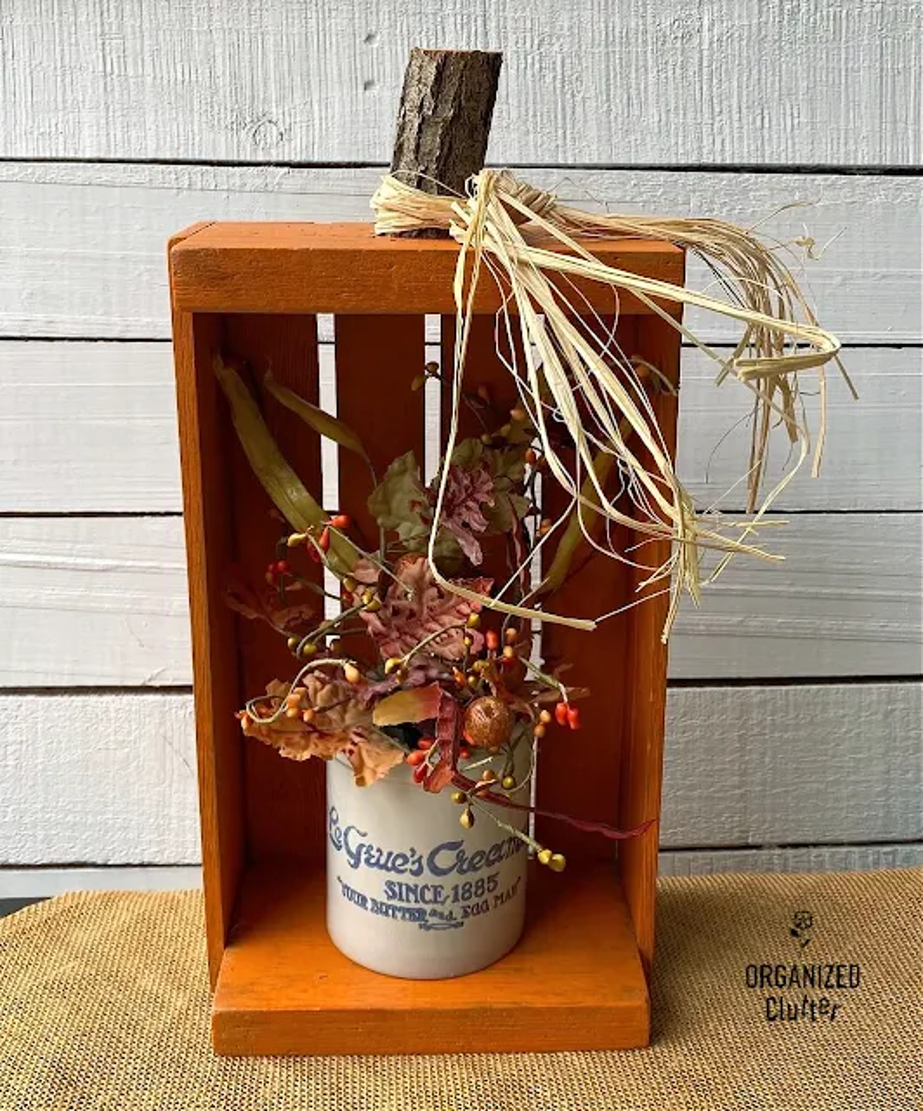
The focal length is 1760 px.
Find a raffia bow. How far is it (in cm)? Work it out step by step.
Position in the image: (611, 375)
Edge pixels: (392, 177), (774, 556)
Size in pixels = √((774 − 392)² + (556 − 177)²) = 538 px
Physical size ≈ 25.8 cm
Depth = focal length × physical size / size in pixels = 1760 × 25.8 / 538 = 84.4 cm
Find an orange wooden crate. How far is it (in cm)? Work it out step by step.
Position in the image: (240, 662)
Edge pixels: (316, 224), (469, 1051)
Size in pixels = √((469 − 316)² + (1051 − 224)²) = 841 px
Physical size ≈ 45.2 cm
Depth = focal length × physical size / size in pixels = 1760 × 45.2 / 841 = 94.6 cm
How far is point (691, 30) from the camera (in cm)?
104.1
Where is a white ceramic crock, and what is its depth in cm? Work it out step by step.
Position in the image: (418, 879)
Edge pixels: (327, 799), (507, 952)
Size in pixels = √((507 − 327)² + (952 − 799)²) = 236 px
Physical size ≈ 12.5 cm
Depth = focal length × physical size / size in pixels = 1760 × 12.5 / 236 = 93.2 cm
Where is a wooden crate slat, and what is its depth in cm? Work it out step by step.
Position in the image: (259, 533)
Edge pixels: (269, 315), (280, 856)
Size in pixels = √((280 − 269)² + (856 − 315)²) = 541 px
Physical size ≈ 30.9 cm
Depth = focal length × physical size / size in pixels = 1760 × 30.9 / 541 = 100.5 cm
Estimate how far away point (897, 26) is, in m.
1.05
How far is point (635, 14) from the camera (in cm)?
103.6
